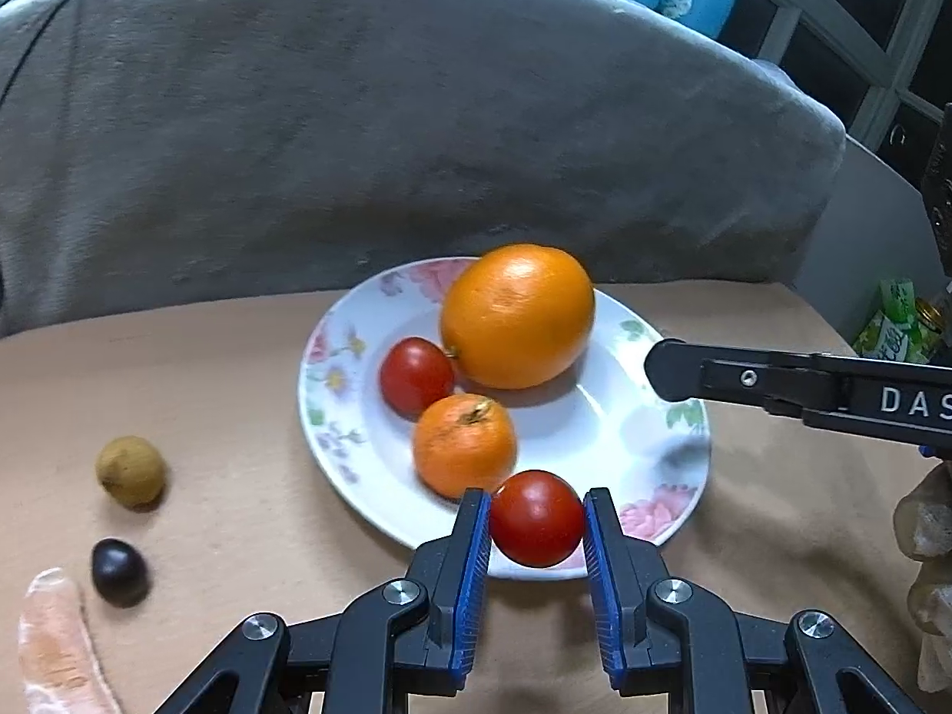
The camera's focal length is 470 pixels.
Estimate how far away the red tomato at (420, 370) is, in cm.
19.8
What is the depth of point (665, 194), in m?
0.29
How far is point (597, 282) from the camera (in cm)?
33.6
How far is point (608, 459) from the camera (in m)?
0.21
